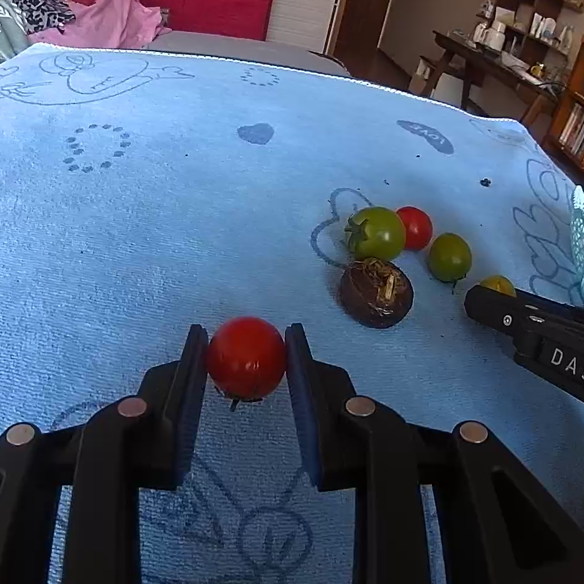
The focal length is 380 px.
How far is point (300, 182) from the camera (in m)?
0.26
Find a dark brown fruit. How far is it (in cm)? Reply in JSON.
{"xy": [373, 289], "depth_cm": 17.1}
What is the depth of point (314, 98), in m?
0.40
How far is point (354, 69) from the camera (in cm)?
350.7
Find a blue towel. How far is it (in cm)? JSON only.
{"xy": [37, 248], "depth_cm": 17.4}
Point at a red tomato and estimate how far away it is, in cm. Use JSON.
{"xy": [248, 355], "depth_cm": 10.7}
